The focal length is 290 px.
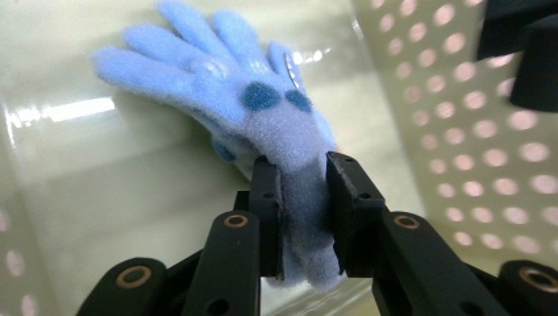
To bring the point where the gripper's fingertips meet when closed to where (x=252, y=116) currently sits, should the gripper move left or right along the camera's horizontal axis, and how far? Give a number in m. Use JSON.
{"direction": "left", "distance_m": 0.018}

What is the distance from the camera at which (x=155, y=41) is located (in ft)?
0.31

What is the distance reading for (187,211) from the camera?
13.3 cm

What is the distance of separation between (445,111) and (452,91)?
0.01 meters

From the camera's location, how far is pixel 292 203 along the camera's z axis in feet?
0.28

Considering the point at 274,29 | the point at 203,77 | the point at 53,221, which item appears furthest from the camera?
the point at 274,29

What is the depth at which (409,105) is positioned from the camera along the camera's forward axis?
16.9cm

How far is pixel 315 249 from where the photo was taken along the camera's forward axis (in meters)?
0.08

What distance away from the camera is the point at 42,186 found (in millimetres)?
113

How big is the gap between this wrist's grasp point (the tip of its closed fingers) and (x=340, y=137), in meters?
0.07

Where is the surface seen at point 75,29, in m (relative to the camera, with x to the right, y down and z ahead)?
(-0.090, -0.057, 0.126)

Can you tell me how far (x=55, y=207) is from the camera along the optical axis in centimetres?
11.3

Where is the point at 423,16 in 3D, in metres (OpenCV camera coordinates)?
(0.077, -0.074, 0.149)

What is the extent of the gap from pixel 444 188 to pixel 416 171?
0.02 m

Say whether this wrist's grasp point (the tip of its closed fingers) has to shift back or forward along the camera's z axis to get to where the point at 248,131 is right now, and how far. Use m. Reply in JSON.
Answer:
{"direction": "back", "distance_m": 0.031}

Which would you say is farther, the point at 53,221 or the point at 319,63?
the point at 319,63

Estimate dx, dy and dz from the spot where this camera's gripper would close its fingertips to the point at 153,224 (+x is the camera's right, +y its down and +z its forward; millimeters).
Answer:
(-66, 23, 14)

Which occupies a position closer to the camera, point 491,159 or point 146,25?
point 146,25

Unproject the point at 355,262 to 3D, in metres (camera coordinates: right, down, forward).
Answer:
(0.021, 0.028, 0.076)

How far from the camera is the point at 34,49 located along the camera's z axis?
119mm

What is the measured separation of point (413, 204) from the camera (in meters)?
0.18

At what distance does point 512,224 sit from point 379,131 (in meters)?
0.08

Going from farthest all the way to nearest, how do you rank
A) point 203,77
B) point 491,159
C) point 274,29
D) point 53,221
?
point 274,29 → point 491,159 → point 53,221 → point 203,77

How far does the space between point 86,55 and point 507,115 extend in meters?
0.19

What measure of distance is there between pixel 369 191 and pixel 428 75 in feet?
0.37

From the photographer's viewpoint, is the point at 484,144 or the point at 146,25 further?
the point at 484,144
